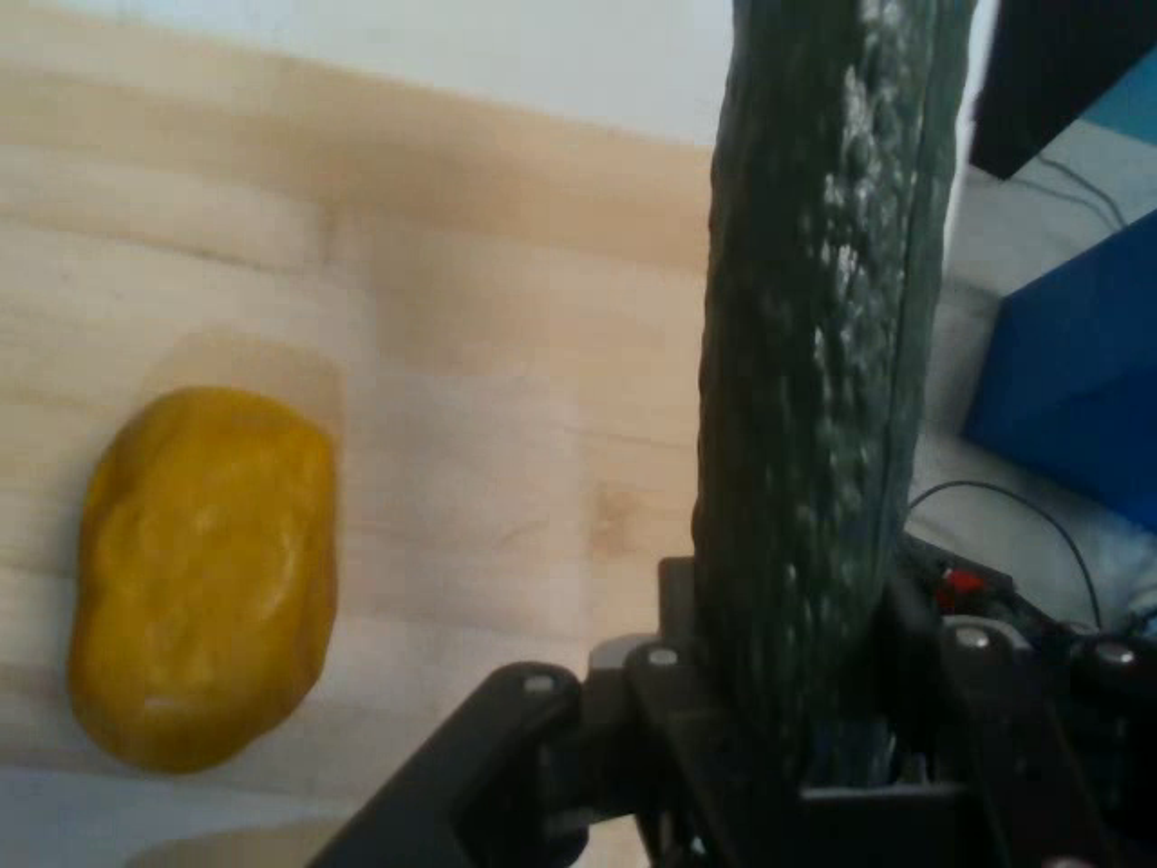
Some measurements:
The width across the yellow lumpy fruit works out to 2.4 inches.
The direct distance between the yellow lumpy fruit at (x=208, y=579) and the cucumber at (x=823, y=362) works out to 6.8 inches.
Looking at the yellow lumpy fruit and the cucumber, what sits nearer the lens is the cucumber.
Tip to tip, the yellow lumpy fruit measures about 3.7 inches.
